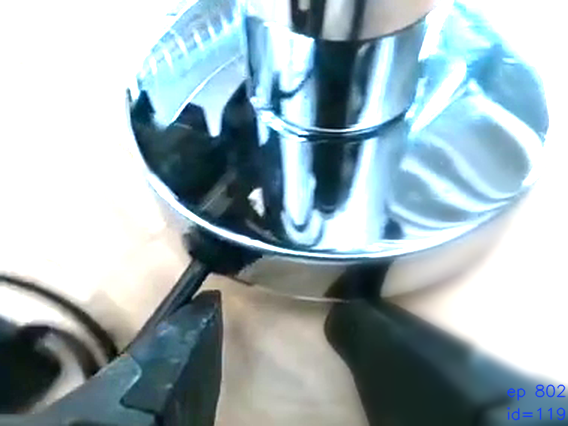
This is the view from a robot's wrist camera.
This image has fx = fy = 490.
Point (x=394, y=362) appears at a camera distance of eight centimetres.
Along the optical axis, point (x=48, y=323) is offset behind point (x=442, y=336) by three centimetres.
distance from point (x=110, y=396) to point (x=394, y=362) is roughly five centimetres
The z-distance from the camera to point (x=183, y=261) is eleven centimetres.
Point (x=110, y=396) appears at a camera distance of six centimetres.
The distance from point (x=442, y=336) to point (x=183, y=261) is six centimetres.
